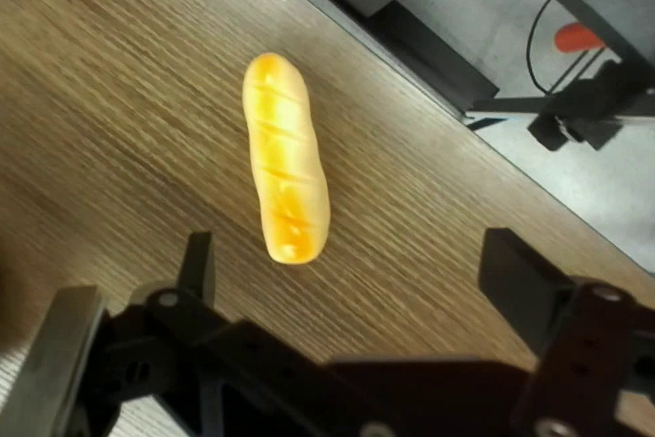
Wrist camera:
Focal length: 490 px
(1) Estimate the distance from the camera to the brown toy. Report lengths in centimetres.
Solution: 22.6
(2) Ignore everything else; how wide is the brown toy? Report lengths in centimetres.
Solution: 3.2
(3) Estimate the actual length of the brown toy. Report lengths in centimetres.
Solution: 9.9
